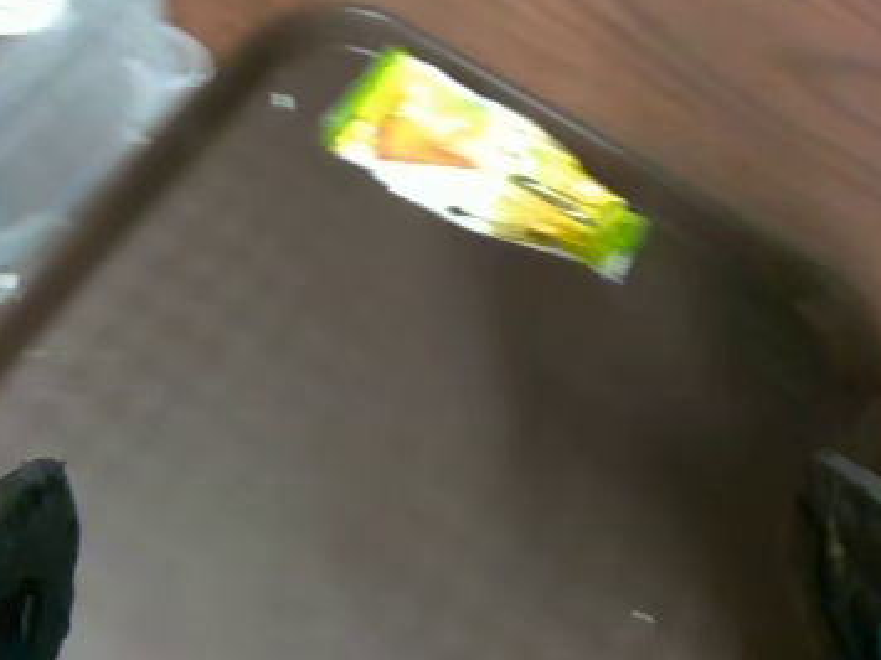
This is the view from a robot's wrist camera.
Straight-line distance, gripper fingertips to the yellow-green wrapper? Report lengths in meters. Roughly is fine. Digits only.
0.25
Straight-line distance, gripper fingertips to the brown tray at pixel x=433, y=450? Report lengths in meters. Roughly is fine. Digits only.
0.21
